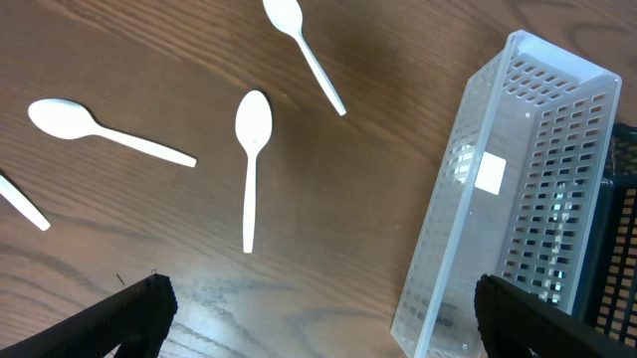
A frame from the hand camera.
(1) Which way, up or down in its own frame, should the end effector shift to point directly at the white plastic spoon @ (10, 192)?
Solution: down
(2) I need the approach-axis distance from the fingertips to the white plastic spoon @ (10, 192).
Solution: 7.7 inches
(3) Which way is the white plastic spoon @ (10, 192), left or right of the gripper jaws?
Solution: left
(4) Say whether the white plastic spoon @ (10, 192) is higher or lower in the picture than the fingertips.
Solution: higher
